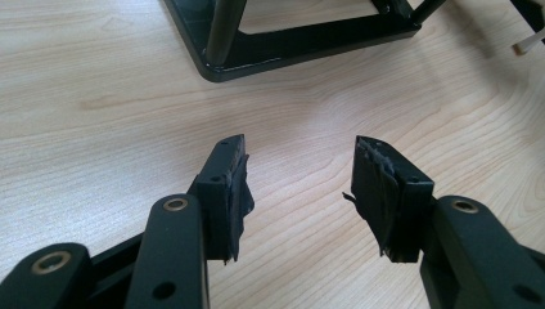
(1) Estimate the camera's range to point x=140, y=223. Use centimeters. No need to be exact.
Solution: 16
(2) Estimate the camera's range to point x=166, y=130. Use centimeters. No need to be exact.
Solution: 18
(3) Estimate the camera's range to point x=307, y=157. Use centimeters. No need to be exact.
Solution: 21
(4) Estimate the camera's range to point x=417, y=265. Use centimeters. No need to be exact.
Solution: 21
